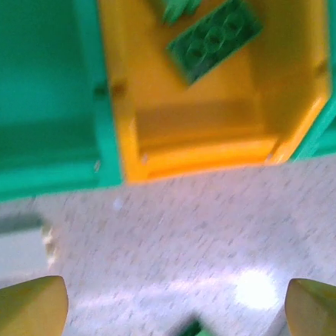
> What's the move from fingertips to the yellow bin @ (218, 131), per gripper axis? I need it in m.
right 0.032m / up 0.003m / forward 0.162m
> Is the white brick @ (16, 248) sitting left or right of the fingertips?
left
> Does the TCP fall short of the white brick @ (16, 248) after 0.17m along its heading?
no
